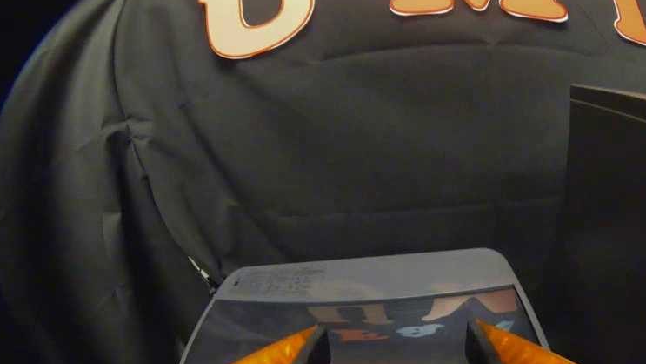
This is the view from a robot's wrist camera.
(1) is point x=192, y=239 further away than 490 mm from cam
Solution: Yes
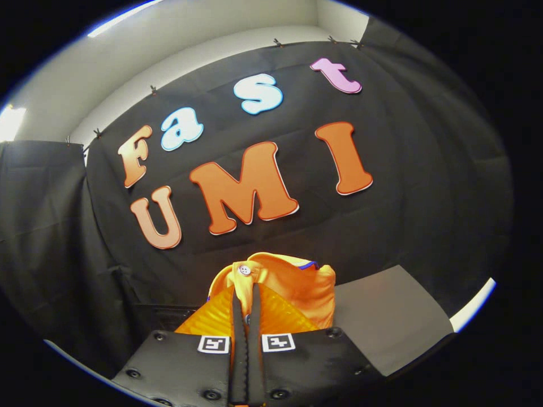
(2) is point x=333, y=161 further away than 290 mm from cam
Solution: Yes
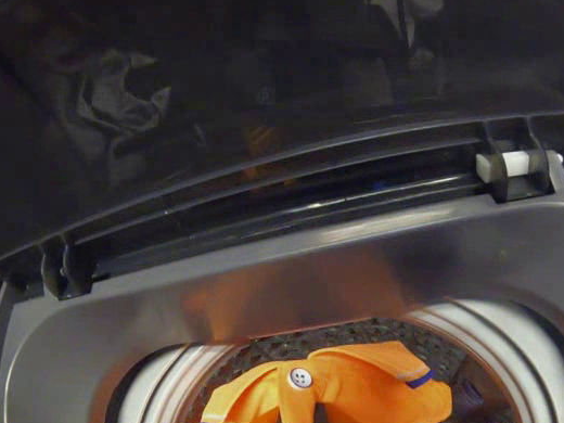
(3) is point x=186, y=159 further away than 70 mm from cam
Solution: Yes
